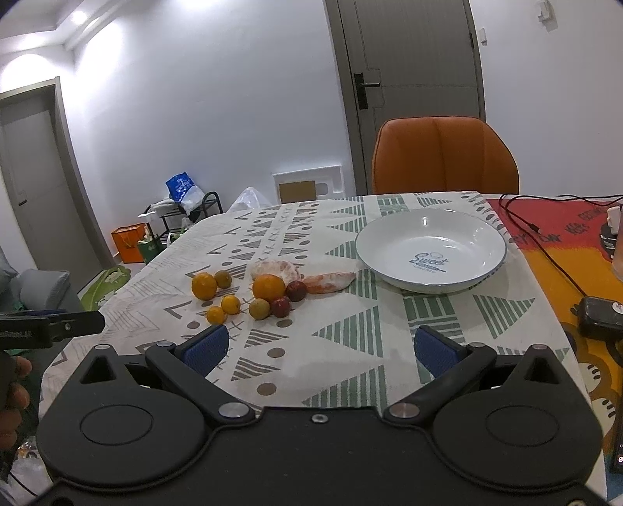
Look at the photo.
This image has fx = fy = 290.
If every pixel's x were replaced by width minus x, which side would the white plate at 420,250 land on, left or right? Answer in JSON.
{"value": "left"}

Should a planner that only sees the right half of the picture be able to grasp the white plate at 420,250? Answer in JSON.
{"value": "yes"}

